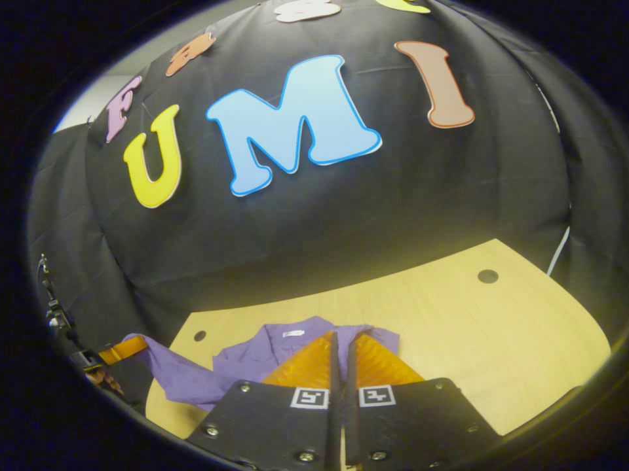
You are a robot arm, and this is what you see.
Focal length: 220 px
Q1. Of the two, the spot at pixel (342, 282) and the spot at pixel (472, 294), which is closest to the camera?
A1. spot at pixel (472, 294)

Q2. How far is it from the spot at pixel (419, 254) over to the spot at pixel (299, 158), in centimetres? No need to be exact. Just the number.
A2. 38

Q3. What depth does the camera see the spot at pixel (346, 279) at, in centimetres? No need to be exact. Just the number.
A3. 52

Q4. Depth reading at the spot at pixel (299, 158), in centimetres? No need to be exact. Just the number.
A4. 39

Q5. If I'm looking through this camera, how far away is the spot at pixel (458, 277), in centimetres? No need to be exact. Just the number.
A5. 38

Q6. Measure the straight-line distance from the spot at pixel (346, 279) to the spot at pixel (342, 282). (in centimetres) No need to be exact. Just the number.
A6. 2

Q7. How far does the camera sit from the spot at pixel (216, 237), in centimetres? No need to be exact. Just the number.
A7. 50

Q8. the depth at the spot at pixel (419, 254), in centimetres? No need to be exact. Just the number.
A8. 47

